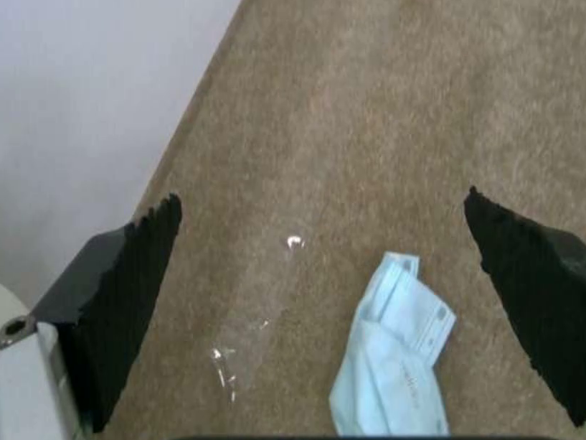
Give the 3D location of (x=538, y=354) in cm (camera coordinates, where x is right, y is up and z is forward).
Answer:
(6.5, -2.7, 9.1)

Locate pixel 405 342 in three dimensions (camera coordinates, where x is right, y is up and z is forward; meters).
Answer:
(0.078, -0.063, 0.242)

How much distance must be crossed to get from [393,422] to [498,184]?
0.536ft

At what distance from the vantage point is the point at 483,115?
29.6 centimetres

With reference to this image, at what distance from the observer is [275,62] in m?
0.413

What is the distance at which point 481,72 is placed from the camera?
311 mm

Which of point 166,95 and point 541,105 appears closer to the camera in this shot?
point 541,105

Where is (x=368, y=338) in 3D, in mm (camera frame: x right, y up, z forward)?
(52, -61, 239)

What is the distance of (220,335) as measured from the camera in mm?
321

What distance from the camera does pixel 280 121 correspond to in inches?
14.92

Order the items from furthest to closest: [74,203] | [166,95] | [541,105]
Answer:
[166,95]
[74,203]
[541,105]

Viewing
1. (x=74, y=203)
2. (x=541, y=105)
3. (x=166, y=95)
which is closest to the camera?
(x=541, y=105)

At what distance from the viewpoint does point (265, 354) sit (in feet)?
0.982

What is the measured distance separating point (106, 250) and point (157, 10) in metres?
0.329

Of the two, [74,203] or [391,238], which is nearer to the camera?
[391,238]

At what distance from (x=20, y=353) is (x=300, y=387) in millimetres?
236

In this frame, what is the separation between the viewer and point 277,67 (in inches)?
16.10

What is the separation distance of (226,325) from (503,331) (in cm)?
22.3

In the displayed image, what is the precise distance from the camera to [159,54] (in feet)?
1.213

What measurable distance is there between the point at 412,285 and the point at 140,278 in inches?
8.13

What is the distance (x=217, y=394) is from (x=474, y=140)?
27.4 cm

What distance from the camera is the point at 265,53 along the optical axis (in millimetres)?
425

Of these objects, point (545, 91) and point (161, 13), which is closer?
point (545, 91)
